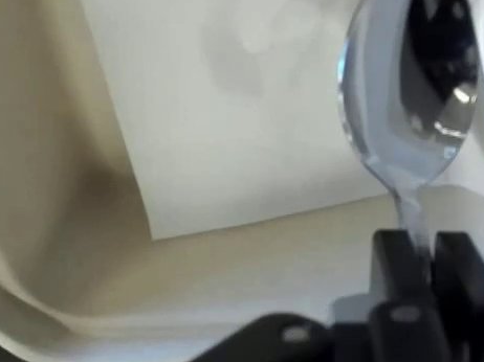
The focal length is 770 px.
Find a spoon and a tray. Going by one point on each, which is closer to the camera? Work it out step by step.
Spoon: at (408, 106), depth: about 17.9 cm
Tray: at (203, 262), depth: about 22.3 cm
Compare the depths: 17.9 < 22.3
Closer to the camera: spoon
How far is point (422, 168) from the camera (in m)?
0.180
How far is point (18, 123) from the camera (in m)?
0.211
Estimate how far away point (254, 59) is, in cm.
20.2
